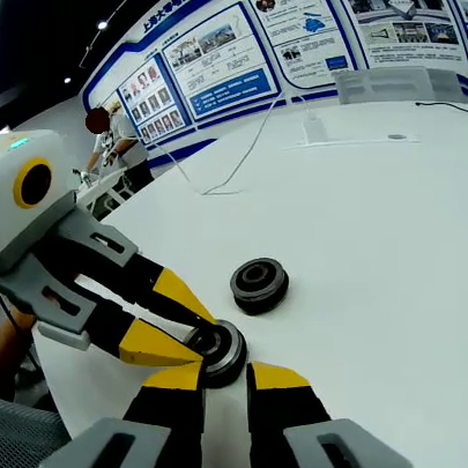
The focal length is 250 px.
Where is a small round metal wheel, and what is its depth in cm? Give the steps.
Location: (259, 283)
Edge pixels: (236, 301), (283, 269)
Span in the image = √((283 - 236)² + (301 - 269)²) = 57 px
Actual span ≈ 4.1 cm
Distance from the camera = focal length · actual span / span in the image = 250 · 4.1 / 57 = 18.0 cm
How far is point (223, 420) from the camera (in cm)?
11.7
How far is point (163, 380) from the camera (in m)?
0.081
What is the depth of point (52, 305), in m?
0.106
